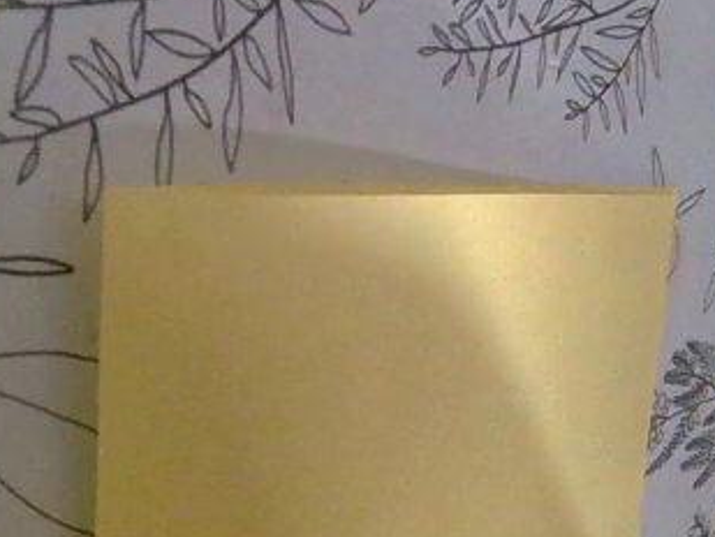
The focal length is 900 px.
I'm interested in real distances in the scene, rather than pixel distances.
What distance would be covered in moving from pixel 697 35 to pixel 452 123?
0.055 meters

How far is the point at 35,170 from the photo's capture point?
6.7cm

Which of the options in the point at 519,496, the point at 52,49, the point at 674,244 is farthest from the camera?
the point at 674,244

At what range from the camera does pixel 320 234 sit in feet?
0.278

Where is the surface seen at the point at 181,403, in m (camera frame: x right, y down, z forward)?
(-0.015, 0.012, 0.076)

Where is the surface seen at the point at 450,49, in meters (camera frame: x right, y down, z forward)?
(0.009, -0.023, 0.099)

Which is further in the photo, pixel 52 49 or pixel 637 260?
pixel 637 260

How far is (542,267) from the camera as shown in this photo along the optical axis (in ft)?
0.361

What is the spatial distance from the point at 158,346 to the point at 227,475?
15 mm

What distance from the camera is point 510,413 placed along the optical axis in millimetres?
109

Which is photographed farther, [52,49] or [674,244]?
[674,244]

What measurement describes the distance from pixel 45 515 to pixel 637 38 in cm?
9.6

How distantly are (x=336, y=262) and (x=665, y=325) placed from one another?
0.073m

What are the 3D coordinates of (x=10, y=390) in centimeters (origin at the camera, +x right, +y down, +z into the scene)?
(-2.7, 0.9, 6.7)

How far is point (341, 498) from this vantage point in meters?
0.090

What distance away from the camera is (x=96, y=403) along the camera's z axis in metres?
0.072

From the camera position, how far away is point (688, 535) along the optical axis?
158 mm

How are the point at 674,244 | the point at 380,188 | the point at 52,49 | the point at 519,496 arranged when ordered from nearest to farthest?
the point at 52,49, the point at 380,188, the point at 519,496, the point at 674,244

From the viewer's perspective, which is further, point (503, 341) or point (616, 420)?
point (616, 420)

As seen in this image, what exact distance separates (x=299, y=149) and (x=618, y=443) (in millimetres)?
71

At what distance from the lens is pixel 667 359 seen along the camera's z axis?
14.3 centimetres

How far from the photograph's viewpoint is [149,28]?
0.238 feet
